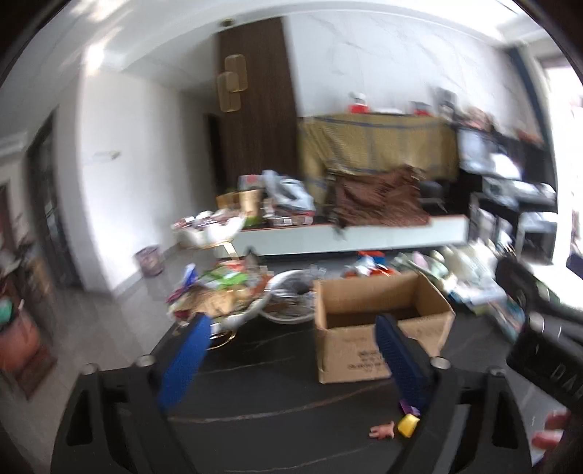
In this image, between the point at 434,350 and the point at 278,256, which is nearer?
the point at 434,350

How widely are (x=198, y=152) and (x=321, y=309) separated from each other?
371.9cm

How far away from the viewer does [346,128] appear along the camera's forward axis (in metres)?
1.440

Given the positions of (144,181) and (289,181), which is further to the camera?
(144,181)

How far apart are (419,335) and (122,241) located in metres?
2.466

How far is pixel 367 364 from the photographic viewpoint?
0.349m

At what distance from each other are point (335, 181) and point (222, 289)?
1330mm

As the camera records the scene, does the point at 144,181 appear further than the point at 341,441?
Yes

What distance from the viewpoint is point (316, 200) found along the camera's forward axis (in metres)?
1.658

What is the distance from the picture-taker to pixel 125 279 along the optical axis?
184.1cm

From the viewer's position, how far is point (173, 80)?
205.3cm

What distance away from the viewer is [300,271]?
0.681 meters

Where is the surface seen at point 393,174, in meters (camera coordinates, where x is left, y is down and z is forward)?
(-0.767, -0.600, 1.499)

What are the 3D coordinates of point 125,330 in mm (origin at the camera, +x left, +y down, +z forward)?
(1219, 560, 1244)

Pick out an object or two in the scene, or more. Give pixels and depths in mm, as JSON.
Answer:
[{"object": "yellow toy", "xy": [408, 425], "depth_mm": 238}]

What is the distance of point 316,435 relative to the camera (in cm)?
28.2

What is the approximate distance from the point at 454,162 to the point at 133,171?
3.096m

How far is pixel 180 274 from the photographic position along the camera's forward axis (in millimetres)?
2058
